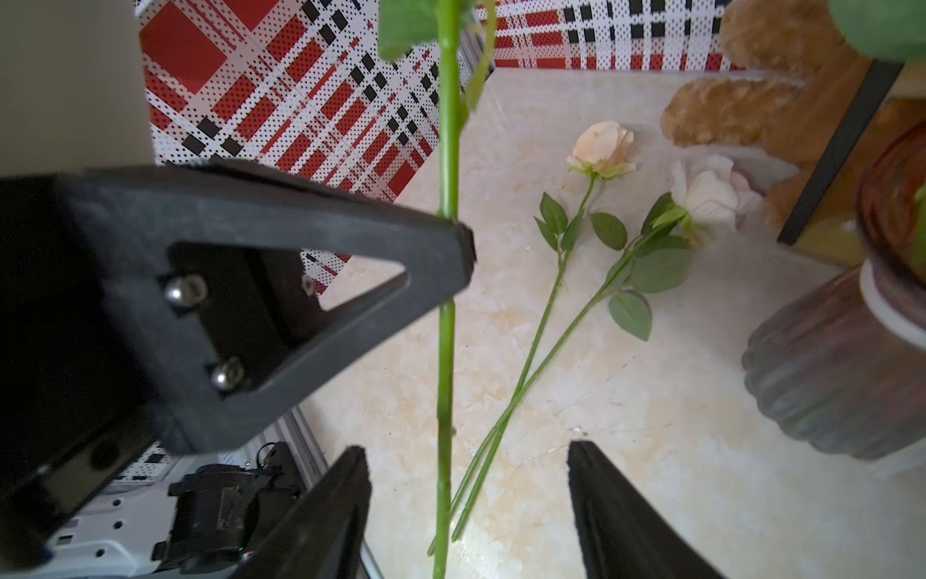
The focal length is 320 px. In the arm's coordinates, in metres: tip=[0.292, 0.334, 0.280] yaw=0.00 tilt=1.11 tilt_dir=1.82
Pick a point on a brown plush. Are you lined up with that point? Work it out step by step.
Brown plush: pixel (752, 116)
Spot straight below the gripper: (599, 504)
Gap right in the picture ≈ 0.212 m
Gap up in the picture ≈ 0.288 m
Picture right, in the arm's axes = (cos(yaw), sin(yaw)) = (cos(0.00), sin(0.00)) = (1.000, 0.000)
Picture up, in the arm's axes = (-sin(yaw), cos(yaw)) = (0.000, 1.000)
Move = gap right · picture right + gap up · picture up = 0.212 · (1.000, 0.000) + 0.288 · (0.000, 1.000) = (0.212, 0.288) m
Target = tip + move = (0.292, 0.334) + (0.212, 0.288) = (0.504, 0.622) m
Length of the move = √(0.212² + 0.288²) = 0.358 m
Lined up (within 0.02 m)? 0.358 ≥ 0.02, so no
